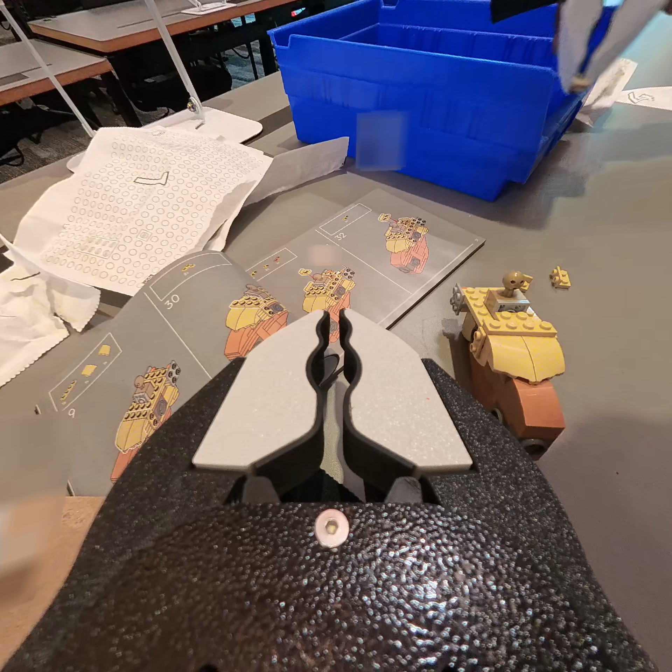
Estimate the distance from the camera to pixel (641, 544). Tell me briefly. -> Roughly 13.1 cm from the viewpoint.
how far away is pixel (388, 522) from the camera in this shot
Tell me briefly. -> 5.0 cm from the camera.
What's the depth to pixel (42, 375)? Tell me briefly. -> 19.7 cm, roughly.
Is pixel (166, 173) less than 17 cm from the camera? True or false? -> false
